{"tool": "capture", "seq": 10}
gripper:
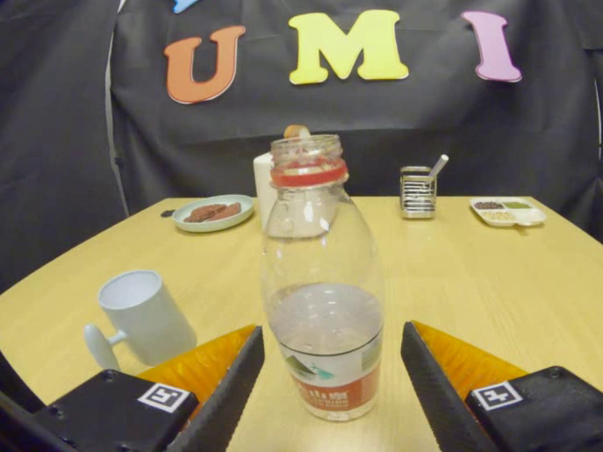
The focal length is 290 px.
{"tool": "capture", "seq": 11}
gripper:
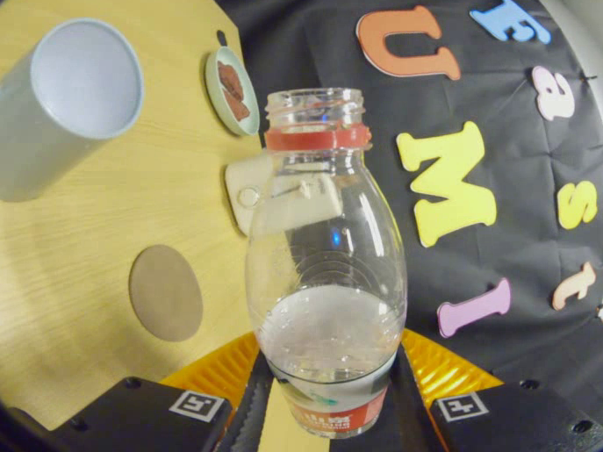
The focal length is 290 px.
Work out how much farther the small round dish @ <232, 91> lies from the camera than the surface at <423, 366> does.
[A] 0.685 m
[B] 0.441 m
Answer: B
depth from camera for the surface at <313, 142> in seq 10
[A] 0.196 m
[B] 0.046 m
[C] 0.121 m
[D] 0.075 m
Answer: C
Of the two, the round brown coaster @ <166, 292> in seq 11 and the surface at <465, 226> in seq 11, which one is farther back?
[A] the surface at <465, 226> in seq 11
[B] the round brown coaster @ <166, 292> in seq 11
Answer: A
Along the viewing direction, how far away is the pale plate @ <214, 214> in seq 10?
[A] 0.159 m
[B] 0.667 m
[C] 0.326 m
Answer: B
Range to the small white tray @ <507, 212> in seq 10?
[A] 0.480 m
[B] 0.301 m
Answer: A
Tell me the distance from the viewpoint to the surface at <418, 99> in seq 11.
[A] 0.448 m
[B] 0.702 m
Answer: B
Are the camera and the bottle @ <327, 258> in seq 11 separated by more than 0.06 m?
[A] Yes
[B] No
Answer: A
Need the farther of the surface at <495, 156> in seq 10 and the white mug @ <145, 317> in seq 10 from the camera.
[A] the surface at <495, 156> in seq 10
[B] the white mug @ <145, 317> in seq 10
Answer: A
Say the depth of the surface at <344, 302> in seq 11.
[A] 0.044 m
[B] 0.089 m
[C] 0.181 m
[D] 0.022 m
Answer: B
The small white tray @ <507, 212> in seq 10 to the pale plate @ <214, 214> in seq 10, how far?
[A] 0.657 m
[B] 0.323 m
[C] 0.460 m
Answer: A
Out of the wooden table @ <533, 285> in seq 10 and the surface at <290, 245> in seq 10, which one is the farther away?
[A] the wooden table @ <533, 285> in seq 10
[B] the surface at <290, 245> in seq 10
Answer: A
